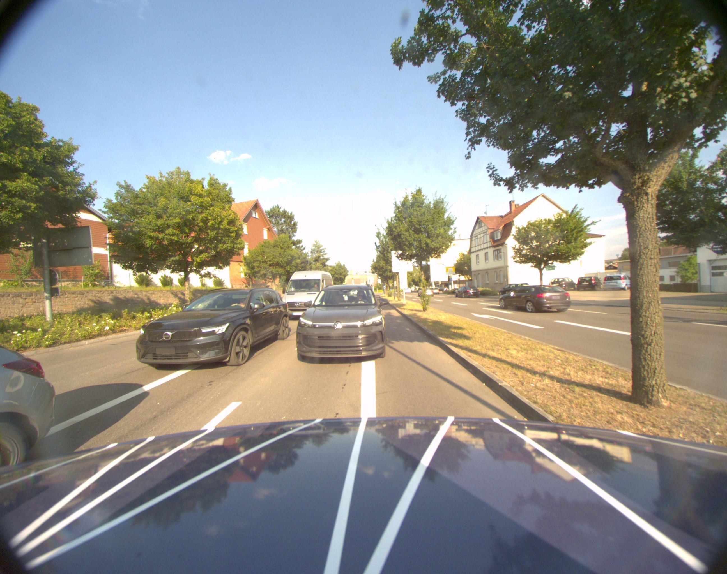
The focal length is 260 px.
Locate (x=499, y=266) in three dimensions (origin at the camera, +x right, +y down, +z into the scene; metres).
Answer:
(18.33, -3.17, 34.87)

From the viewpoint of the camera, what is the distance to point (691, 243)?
459 inches

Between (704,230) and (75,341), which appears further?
(704,230)

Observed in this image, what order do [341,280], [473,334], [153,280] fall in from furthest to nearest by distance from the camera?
[341,280] → [153,280] → [473,334]

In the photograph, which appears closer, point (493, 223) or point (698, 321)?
point (698, 321)

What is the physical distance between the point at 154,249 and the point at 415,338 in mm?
13604

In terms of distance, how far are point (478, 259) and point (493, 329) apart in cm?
3587

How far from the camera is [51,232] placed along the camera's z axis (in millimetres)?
9157

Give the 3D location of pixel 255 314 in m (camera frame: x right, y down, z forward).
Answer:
(-2.57, 0.59, 6.00)

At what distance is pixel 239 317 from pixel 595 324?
39.1ft

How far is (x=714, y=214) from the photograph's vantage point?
10794 mm

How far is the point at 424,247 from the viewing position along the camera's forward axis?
38.7 feet

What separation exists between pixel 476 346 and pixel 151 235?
49.8 ft

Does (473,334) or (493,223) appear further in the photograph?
(493,223)

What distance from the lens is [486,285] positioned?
38.8 m

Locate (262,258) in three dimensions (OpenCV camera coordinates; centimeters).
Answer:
(-993, -308, 2486)

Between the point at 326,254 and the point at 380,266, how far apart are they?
22.0 metres

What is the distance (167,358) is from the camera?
4423mm

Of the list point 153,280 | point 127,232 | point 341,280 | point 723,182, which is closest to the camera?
point 723,182

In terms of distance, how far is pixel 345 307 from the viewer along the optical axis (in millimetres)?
6499

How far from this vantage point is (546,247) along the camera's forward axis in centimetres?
2057

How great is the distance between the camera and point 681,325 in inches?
347

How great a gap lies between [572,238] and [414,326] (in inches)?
690
